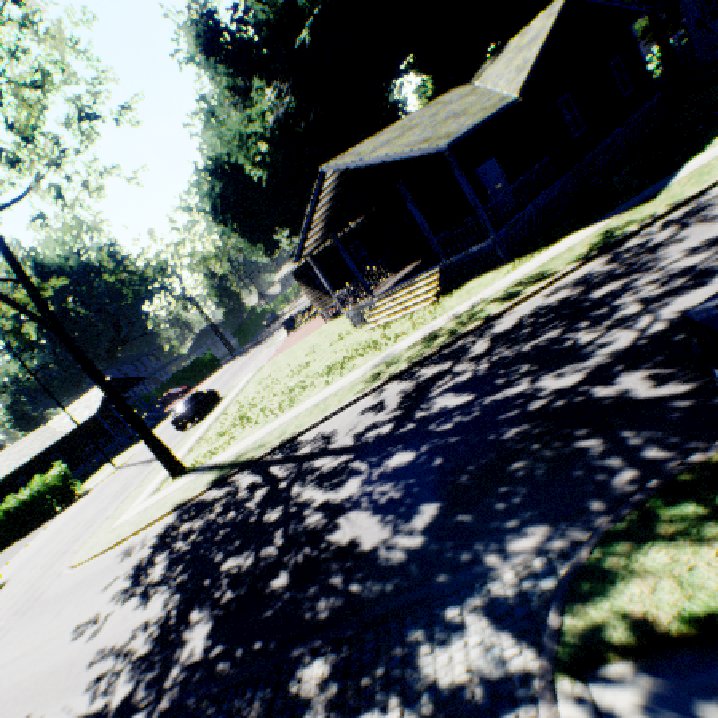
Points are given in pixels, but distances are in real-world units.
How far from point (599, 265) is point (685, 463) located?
852 centimetres

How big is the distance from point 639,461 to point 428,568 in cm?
272

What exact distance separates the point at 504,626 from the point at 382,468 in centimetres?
503

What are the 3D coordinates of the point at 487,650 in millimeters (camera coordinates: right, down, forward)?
(1202, 2733, 4542)

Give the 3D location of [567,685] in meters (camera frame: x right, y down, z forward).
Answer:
(1.63, 2.55, 3.78)

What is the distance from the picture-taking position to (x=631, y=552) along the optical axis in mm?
4574

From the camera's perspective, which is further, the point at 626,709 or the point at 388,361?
the point at 388,361

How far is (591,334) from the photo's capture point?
9.50m

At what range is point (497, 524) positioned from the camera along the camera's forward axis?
20.2 feet

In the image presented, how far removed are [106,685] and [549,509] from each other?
8.12 metres

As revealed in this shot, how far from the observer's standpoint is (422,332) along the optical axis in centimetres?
1699

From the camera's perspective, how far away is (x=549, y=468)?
6.56 metres

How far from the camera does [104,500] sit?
27755 mm

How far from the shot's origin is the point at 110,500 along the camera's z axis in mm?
26387

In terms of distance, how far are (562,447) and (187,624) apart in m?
6.98

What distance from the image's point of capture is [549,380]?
8.80m

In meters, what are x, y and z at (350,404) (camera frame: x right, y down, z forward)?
(-0.27, 1.38, 14.80)

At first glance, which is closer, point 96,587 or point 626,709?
point 626,709

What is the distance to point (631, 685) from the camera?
3.52m

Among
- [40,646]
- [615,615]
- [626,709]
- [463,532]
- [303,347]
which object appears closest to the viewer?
[626,709]

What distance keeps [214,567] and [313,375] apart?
12.7m

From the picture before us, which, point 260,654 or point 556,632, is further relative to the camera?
point 260,654

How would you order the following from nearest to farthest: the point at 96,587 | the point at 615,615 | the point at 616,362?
the point at 615,615, the point at 616,362, the point at 96,587
